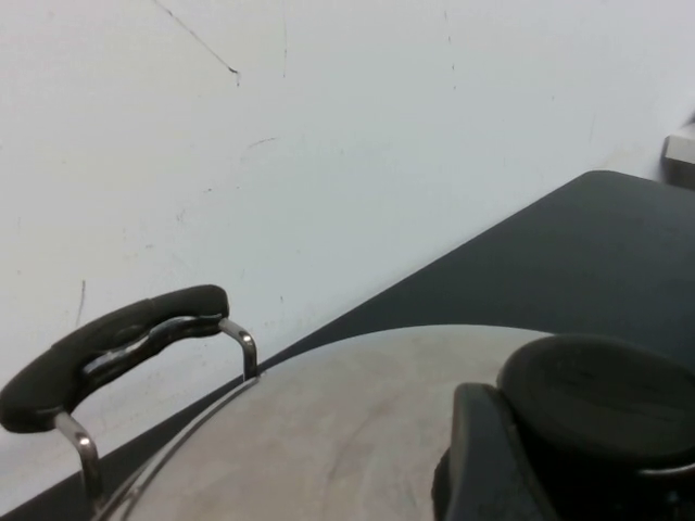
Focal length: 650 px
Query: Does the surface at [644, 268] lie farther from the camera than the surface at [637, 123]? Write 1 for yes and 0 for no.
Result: 0
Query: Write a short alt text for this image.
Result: Pot with a lid on a dark surface by a white wall
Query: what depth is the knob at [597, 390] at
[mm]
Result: 99 millimeters
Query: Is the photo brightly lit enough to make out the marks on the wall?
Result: Yes, the light is bright enough to show the scuffs and marks on the wall.
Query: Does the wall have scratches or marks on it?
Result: Yes, several dark marks.
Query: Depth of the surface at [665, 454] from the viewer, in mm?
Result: 87 millimeters
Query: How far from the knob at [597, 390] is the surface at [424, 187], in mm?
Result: 415 millimeters
